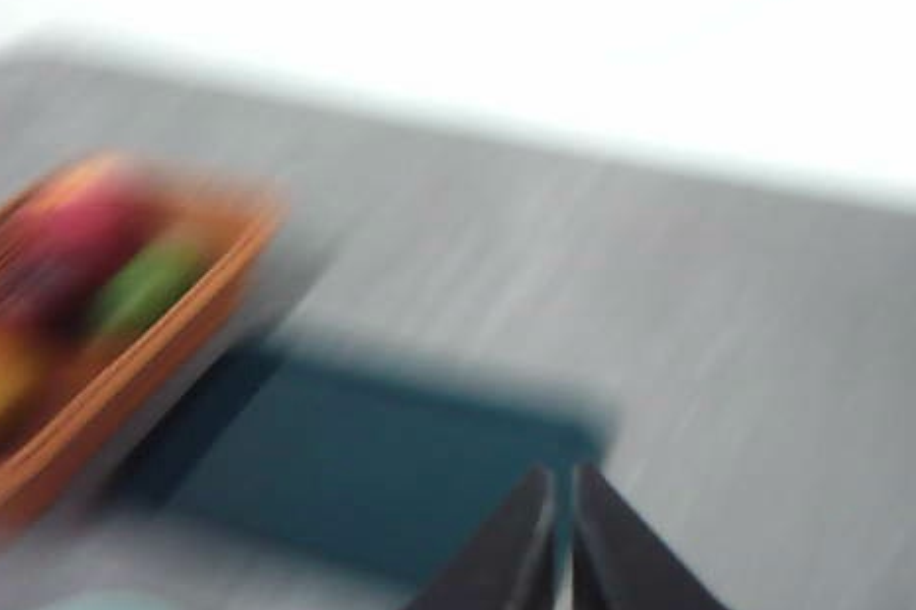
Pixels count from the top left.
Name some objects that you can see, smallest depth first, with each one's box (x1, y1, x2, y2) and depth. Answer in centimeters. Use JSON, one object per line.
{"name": "dark teal mat", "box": [110, 344, 601, 586], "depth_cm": 52.7}
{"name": "green fruit", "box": [88, 236, 204, 336], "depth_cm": 57.8}
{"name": "red fruit", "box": [14, 159, 149, 283], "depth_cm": 60.7}

